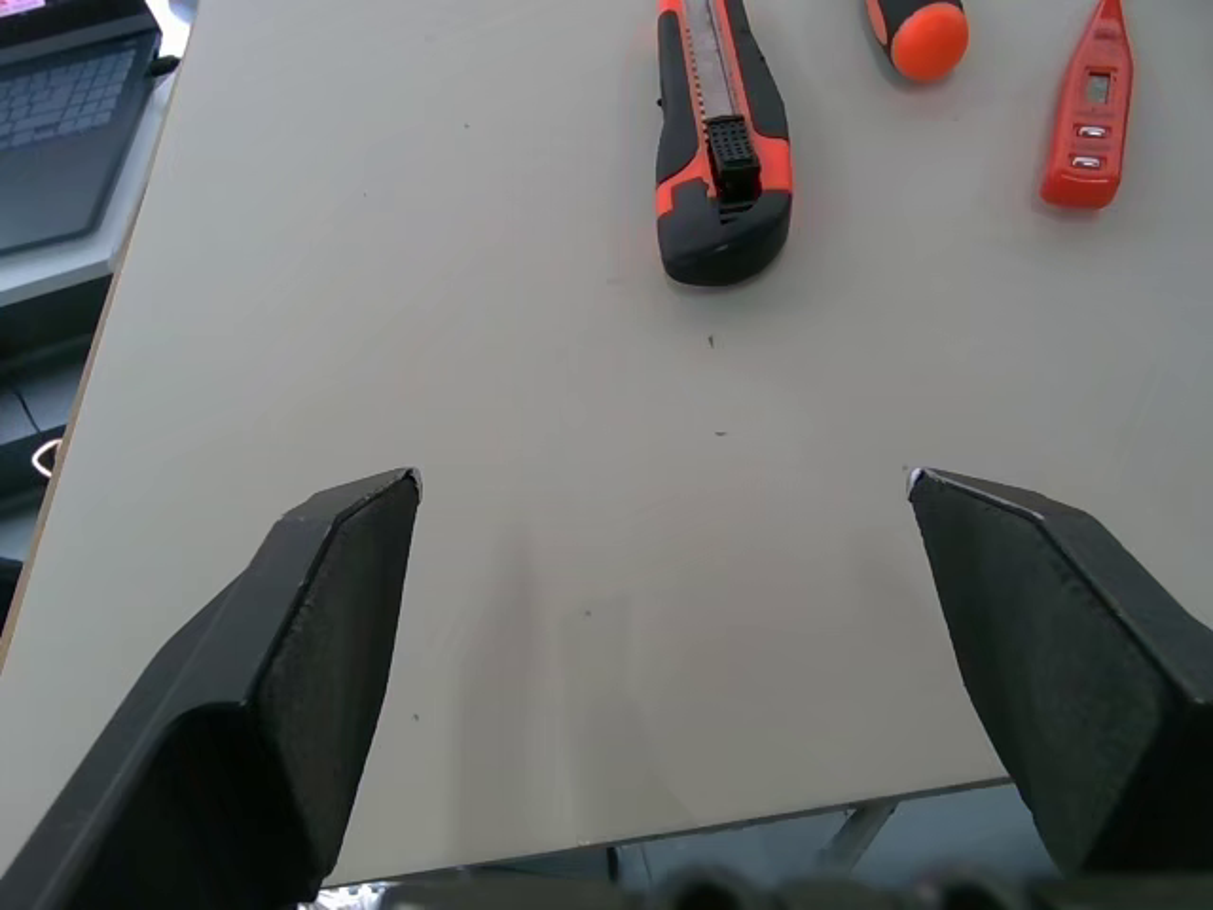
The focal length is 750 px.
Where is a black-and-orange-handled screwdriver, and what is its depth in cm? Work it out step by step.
Pixel: (723, 152)
Opposite edges: (660, 143), (789, 143)
Apparent span = 789 - 660 = 129 px
Real span ≈ 3.6 cm
Distance from the camera = focal length · real span / apparent span = 750 · 3.6 / 129 = 20.9 cm
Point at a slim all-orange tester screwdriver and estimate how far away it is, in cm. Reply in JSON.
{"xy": [1085, 165], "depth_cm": 18.5}
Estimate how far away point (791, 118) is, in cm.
22.8
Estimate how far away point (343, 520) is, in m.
0.077
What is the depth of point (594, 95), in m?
0.246
